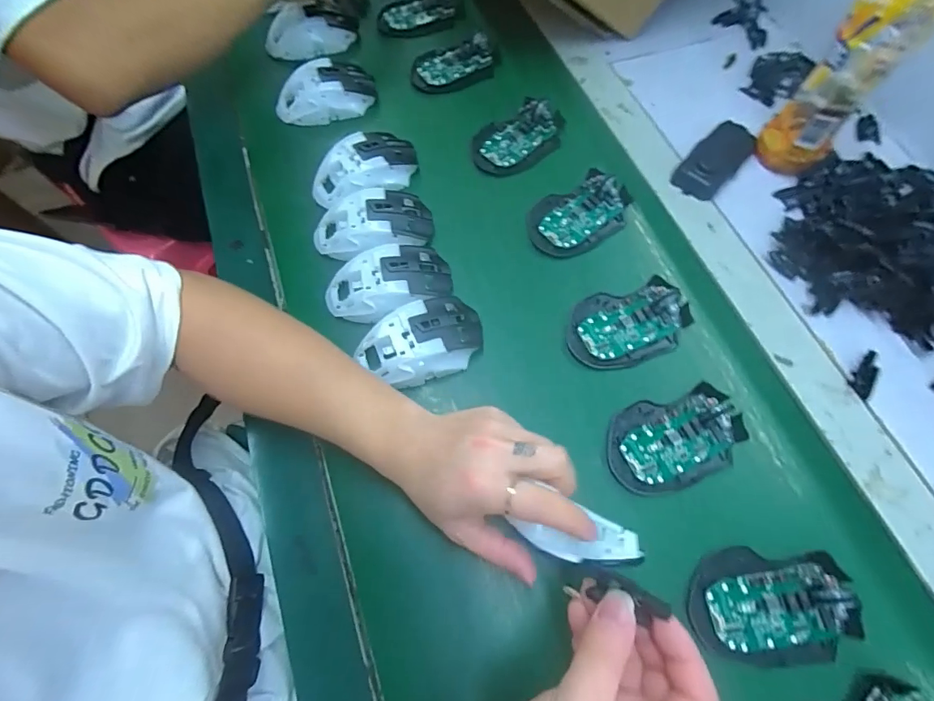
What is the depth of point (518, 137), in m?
0.499
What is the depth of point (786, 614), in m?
0.309
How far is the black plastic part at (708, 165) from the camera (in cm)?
49.7
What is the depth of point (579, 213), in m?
0.459
